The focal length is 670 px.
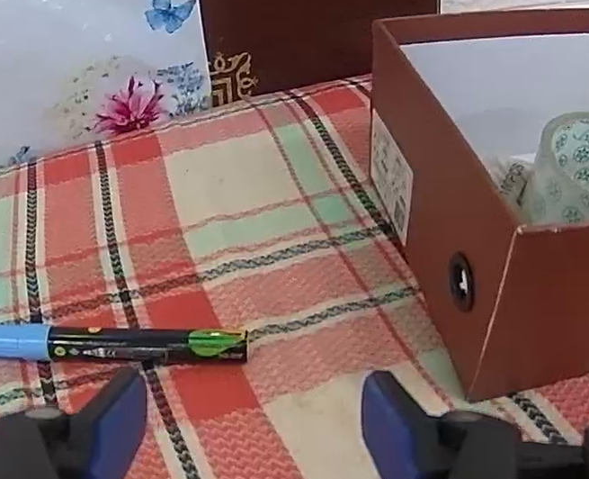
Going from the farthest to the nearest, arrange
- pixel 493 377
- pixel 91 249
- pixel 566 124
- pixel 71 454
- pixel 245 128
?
pixel 245 128
pixel 91 249
pixel 566 124
pixel 493 377
pixel 71 454

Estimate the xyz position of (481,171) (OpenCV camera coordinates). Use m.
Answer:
(0.070, -0.025, 0.243)

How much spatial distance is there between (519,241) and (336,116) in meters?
0.26

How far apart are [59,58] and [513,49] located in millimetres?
296

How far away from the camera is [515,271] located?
231mm

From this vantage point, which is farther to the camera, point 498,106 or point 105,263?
point 498,106

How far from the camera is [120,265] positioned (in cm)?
35.5

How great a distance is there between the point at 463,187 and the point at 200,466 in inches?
6.08

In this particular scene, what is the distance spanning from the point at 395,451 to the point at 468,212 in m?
0.17

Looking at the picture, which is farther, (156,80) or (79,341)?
(156,80)

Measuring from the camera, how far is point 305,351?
30.8 cm

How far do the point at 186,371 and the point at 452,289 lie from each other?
0.12 metres

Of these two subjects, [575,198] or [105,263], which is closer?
[575,198]

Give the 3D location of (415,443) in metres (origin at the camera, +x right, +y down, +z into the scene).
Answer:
(0.019, 0.032, 0.102)

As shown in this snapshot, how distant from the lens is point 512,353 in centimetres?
26.6

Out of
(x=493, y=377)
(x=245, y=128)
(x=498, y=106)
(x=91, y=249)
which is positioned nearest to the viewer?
(x=493, y=377)

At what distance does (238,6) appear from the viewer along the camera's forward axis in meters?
0.46

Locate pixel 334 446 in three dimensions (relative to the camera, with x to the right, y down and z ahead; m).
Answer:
(0.017, 0.085, 0.268)

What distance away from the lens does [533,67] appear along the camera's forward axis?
380mm

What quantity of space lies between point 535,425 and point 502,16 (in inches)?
8.77

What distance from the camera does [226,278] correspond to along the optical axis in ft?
1.14

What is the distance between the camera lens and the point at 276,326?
32.2 centimetres

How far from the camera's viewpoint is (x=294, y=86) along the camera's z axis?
0.52m
